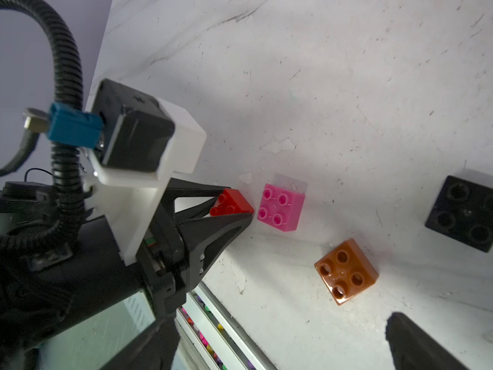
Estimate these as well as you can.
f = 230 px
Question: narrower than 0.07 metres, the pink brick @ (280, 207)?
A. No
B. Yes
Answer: B

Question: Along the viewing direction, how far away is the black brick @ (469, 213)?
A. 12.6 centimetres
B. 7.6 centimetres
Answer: A

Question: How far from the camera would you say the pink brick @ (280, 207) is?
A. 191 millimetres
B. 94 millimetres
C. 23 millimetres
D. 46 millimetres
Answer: A

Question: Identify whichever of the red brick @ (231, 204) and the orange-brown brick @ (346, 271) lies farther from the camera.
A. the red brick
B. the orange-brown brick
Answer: A

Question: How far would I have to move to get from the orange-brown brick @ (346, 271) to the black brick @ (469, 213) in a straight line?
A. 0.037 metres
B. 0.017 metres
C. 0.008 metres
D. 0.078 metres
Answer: D

